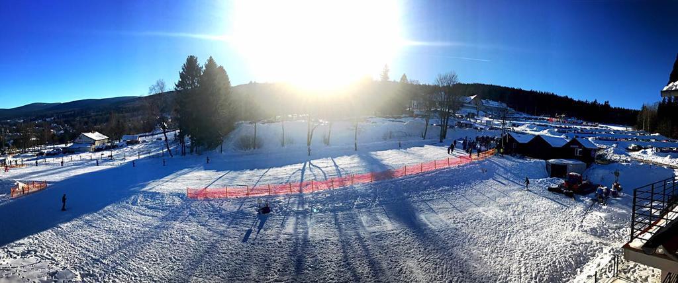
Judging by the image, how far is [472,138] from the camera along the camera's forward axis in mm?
58062

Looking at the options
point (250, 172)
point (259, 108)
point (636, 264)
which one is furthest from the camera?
point (259, 108)

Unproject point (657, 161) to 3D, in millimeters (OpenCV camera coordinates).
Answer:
(36963, 2341, 35812)

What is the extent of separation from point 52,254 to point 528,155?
137 feet

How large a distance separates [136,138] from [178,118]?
41378 mm

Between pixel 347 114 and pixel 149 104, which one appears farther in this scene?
pixel 347 114

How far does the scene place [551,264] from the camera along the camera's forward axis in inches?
512

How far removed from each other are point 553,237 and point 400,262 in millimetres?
8350

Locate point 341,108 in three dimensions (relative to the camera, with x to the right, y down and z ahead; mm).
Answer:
(676, -7591, 70125)

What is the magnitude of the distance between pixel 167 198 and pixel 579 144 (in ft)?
133

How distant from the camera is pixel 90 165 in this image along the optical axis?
39.4 meters

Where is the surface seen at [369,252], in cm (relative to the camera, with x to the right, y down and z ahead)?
(142, 512, 1427)

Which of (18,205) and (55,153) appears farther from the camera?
(55,153)

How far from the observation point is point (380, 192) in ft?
73.6

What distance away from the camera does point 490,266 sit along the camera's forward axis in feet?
42.8

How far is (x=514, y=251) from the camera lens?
14156 millimetres

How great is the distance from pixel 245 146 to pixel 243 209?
97.1 feet

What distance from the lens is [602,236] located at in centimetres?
1519

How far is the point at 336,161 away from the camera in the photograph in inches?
1407

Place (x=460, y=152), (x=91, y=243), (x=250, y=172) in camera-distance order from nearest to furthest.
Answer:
(x=91, y=243)
(x=250, y=172)
(x=460, y=152)

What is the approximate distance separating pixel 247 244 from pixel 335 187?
32.4 feet

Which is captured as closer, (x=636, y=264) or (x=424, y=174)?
(x=636, y=264)

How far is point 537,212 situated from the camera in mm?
18859
